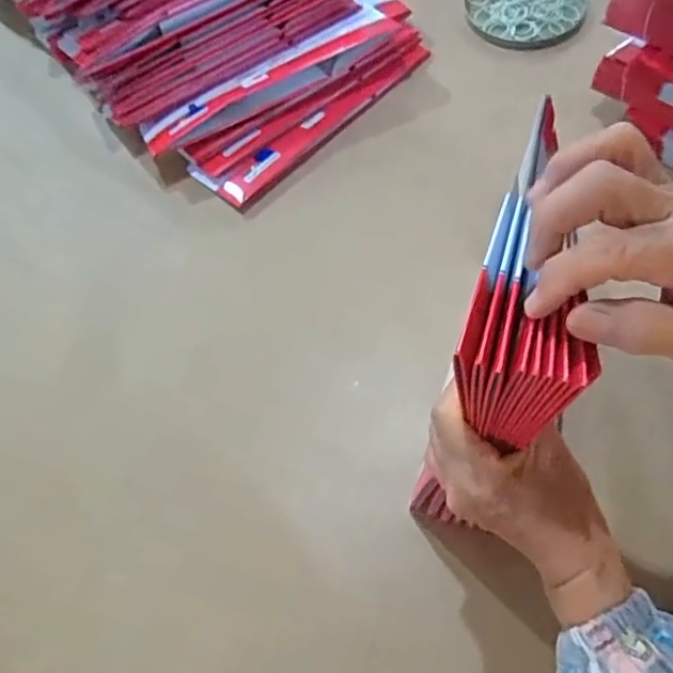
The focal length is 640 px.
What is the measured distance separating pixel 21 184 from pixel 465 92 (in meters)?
0.57

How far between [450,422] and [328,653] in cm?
35.2

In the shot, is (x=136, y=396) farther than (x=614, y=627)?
Yes

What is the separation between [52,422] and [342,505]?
30.8 cm

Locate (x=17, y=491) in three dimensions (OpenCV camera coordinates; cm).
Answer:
(-29.2, 14.3, 64.2)

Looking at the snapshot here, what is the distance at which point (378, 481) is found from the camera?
0.67 m

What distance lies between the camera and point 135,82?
31.00 inches

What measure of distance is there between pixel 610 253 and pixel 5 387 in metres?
0.66

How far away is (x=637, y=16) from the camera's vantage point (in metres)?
0.60

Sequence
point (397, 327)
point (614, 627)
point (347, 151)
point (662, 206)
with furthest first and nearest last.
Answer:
point (347, 151) → point (397, 327) → point (614, 627) → point (662, 206)

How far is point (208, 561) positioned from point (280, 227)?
0.36 meters

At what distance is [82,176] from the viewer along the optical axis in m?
0.84

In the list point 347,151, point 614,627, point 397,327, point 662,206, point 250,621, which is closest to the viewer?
point 662,206

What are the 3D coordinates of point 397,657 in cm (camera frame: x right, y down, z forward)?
(5.8, 28.7, 58.4)

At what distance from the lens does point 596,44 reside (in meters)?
0.81

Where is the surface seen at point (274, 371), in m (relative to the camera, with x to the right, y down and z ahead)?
(-0.064, 0.037, 0.706)

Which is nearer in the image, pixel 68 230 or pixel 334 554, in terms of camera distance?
pixel 334 554

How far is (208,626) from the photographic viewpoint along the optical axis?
0.59 meters

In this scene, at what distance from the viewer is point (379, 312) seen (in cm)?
69.0

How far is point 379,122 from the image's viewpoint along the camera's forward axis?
0.77m

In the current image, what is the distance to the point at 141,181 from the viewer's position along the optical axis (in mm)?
812

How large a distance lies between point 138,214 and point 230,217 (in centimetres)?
12.1
